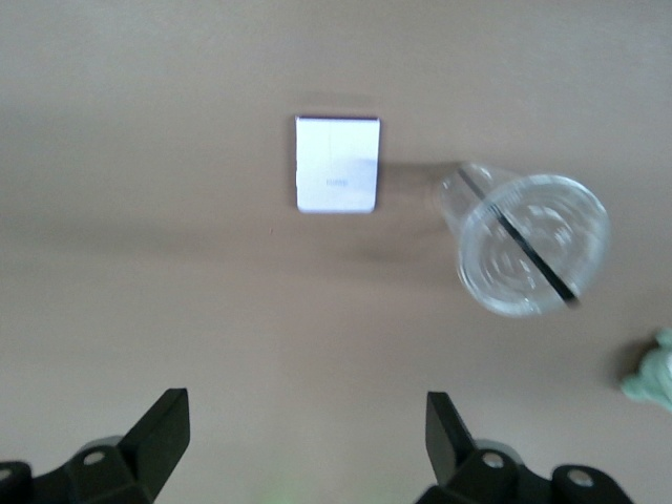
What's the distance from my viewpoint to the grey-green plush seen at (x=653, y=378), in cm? 45.9 centimeters
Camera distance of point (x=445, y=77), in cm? 35.8 centimeters
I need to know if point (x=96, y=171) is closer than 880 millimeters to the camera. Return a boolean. true
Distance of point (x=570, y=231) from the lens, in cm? 26.7 centimeters
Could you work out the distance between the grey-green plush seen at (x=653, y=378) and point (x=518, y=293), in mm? 313 millimeters
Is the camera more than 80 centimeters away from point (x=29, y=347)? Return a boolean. false
